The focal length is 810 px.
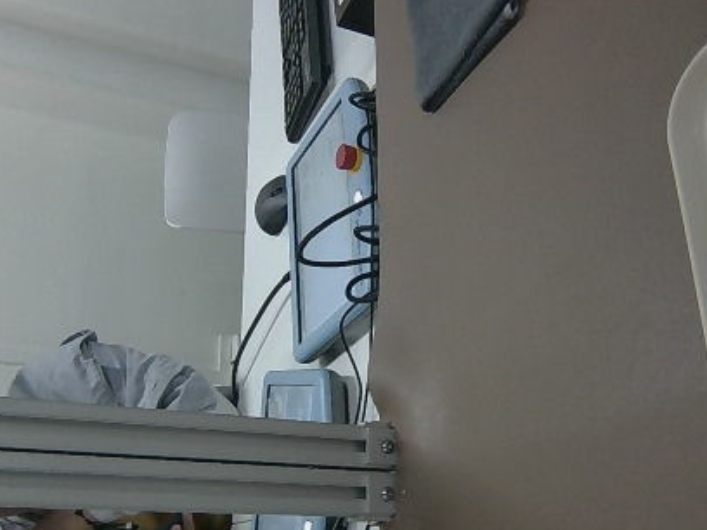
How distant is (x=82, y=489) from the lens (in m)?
0.48

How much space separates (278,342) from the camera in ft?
3.77

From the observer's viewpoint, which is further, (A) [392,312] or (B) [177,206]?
(B) [177,206]

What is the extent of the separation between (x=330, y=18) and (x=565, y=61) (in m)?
0.75

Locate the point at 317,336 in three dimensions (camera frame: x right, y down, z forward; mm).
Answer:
(-42, 85, 946)

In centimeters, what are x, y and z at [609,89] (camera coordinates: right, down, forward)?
(13.7, -9.4, 43.3)

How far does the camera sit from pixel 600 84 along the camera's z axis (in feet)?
1.44

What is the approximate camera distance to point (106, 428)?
50.1cm

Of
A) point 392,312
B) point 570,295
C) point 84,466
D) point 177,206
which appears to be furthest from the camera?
point 177,206

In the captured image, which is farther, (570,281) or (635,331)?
(570,281)

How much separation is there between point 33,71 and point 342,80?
5.872 feet

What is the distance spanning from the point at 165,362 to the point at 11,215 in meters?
1.48

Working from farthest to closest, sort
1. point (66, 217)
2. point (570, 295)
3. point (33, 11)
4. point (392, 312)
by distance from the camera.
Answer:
point (66, 217) → point (33, 11) → point (392, 312) → point (570, 295)

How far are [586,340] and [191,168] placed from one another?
1.65 meters

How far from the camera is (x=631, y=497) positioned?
0.37m

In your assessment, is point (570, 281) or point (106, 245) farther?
point (106, 245)

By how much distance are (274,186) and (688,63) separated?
2.875ft

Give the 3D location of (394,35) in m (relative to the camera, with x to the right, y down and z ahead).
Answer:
(0.035, -0.197, 0.702)

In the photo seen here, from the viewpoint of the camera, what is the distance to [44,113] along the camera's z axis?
8.769 feet

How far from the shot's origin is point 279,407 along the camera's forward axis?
1031mm

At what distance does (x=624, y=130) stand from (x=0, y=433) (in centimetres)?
39.0

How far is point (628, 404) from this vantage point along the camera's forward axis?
1.252 ft

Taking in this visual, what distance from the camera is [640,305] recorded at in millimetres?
385
